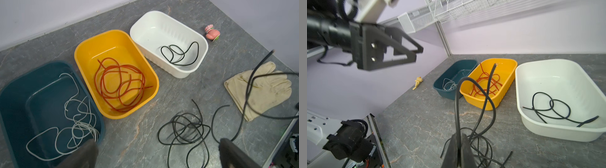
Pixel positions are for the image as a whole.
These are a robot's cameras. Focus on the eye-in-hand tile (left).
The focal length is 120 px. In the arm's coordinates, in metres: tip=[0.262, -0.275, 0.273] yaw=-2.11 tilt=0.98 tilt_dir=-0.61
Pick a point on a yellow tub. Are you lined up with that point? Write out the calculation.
Yellow tub: at (84, 52)
Spot straight below the gripper: (144, 150)
Error right in the image: about -0.190 m
Error up in the image: about 0.241 m
Image right, in the arm's axes = (cos(yaw), sin(yaw)) = (cos(-2.11), sin(-2.11)) = (-0.513, -0.858)
Image up, in the arm's axes = (-sin(yaw), cos(yaw)) = (0.858, -0.513)
Move = error right * image right + error up * image up = -0.190 * (-0.513, -0.858) + 0.241 * (0.858, -0.513) = (0.304, 0.039) m
Goal = tip + move = (0.262, -0.275) + (0.304, 0.039) = (0.566, -0.236) m
Length of the move = sqrt(0.304^2 + 0.039^2) = 0.306 m
Lined up (within 0.02 m)? 0.306 >= 0.02, so no
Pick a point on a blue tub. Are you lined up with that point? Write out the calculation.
Blue tub: at (15, 102)
Spot straight below the gripper: (144, 150)
Error right in the image: about -0.322 m
Error up in the image: about 0.100 m
Image right, in the arm's axes = (cos(yaw), sin(yaw)) = (cos(-2.11), sin(-2.11)) = (-0.513, -0.858)
Image up, in the arm's axes = (-sin(yaw), cos(yaw)) = (0.858, -0.513)
Move = error right * image right + error up * image up = -0.322 * (-0.513, -0.858) + 0.100 * (0.858, -0.513) = (0.251, 0.225) m
Goal = tip + move = (0.262, -0.275) + (0.251, 0.225) = (0.513, -0.050) m
Length of the move = sqrt(0.251^2 + 0.225^2) = 0.337 m
Lined up (within 0.02 m)? 0.337 >= 0.02, so no
